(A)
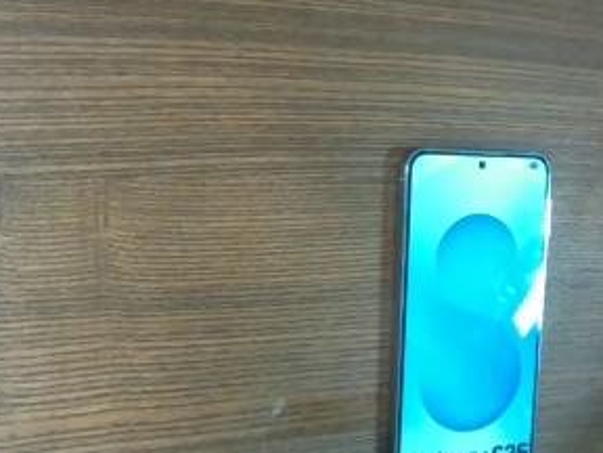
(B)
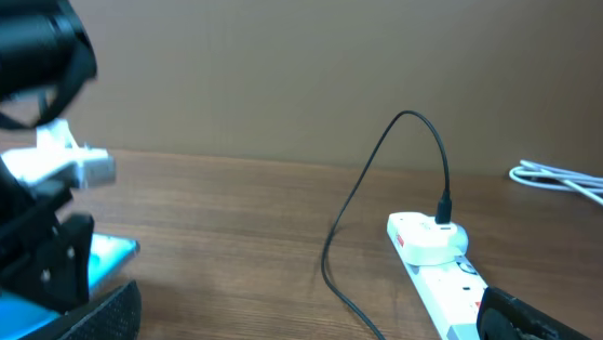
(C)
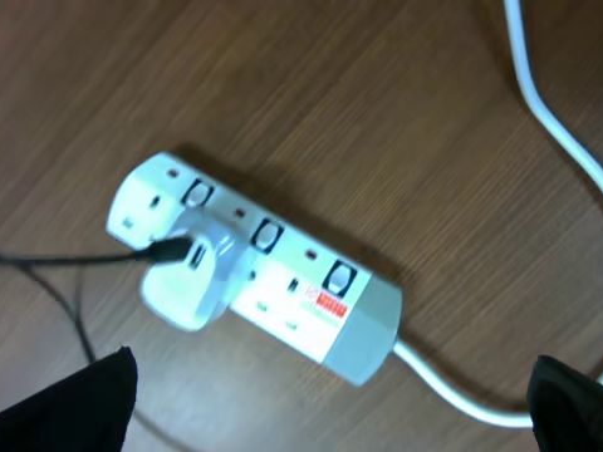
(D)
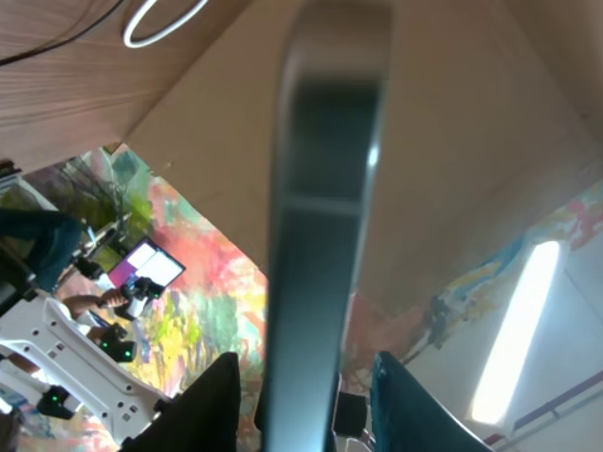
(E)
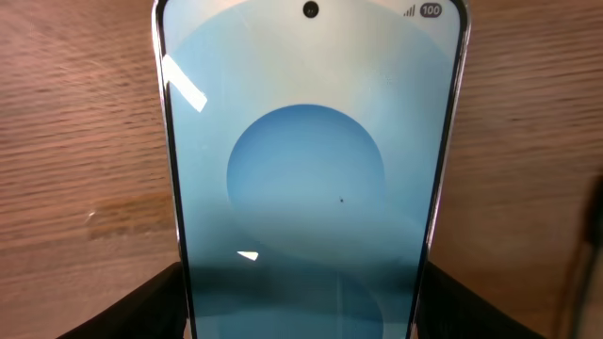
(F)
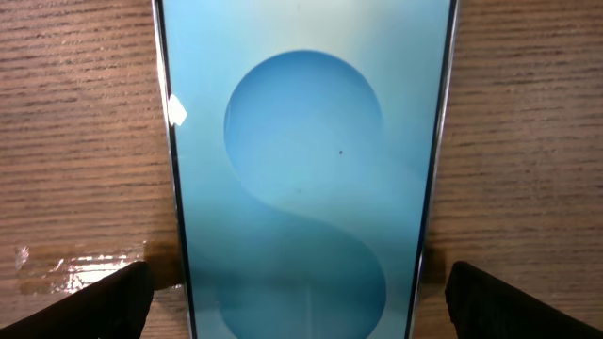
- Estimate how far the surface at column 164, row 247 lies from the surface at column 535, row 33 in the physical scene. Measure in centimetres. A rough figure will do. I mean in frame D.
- 243 cm.
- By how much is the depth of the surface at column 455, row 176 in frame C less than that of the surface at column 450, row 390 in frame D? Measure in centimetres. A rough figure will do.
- 255 cm.
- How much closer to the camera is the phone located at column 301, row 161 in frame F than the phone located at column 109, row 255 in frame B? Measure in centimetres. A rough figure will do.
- 25 cm.
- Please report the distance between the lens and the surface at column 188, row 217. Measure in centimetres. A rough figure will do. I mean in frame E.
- 9 cm.
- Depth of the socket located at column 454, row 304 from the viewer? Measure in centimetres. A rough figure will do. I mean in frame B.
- 31 cm.
